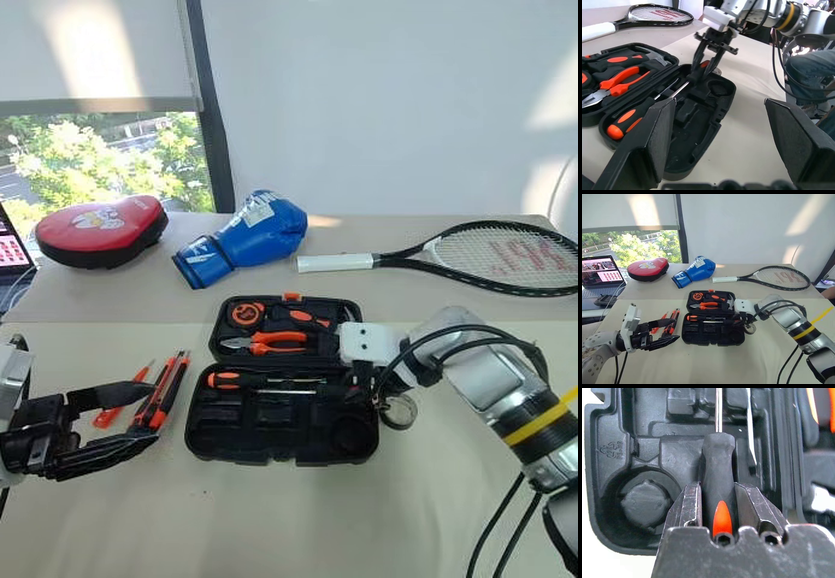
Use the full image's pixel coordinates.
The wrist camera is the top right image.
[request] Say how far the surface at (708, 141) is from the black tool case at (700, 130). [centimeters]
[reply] 3.1 cm
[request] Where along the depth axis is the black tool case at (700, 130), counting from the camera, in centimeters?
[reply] 24.6 cm
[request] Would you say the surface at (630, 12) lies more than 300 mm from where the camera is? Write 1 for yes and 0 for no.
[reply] 1
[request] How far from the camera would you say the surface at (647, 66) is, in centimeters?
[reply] 32.9 cm
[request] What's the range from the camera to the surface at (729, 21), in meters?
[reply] 0.260 m
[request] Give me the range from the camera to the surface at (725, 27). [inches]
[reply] 10.5 in
